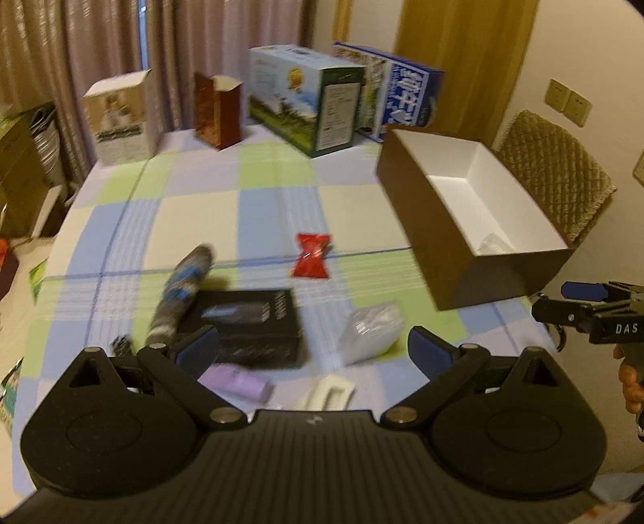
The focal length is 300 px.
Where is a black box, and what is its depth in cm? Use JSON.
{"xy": [245, 323], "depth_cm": 29.0}
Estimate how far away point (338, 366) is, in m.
0.326
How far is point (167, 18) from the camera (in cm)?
89.7
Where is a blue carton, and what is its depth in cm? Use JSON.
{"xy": [406, 100], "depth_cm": 58.1}
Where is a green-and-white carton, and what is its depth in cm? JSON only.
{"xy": [306, 100], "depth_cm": 53.7}
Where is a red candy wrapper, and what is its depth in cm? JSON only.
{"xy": [310, 256], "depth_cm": 40.4}
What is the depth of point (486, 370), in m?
0.080
